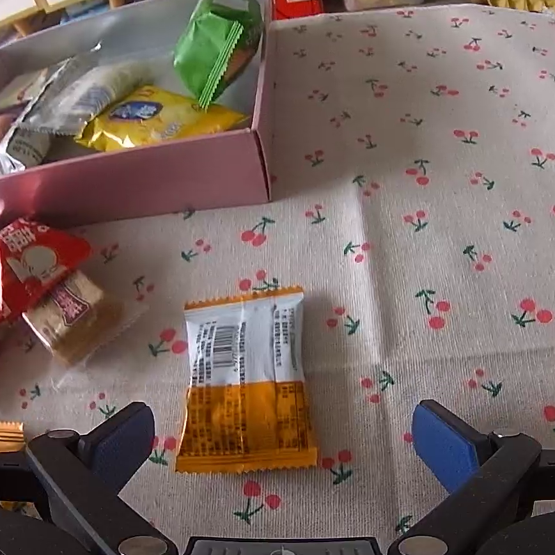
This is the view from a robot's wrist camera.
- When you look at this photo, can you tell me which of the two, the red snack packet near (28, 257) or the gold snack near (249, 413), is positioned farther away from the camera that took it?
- the red snack packet
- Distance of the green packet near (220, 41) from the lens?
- 22.0 cm
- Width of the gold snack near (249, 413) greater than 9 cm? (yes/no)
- no
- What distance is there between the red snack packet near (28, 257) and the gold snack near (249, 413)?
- 12.1 cm
